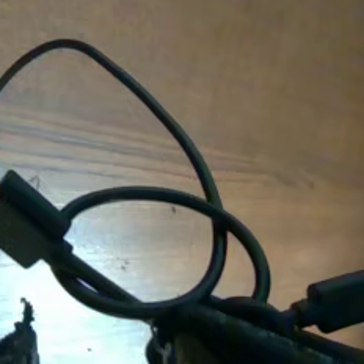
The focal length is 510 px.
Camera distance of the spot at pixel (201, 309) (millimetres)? About 105 mm
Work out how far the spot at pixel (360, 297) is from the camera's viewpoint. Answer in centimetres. About 11.6 cm
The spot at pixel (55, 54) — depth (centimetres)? About 31.0 cm
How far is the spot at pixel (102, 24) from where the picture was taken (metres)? About 0.329 m
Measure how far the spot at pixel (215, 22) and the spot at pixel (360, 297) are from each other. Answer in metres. About 0.325 m
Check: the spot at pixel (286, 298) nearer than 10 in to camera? No
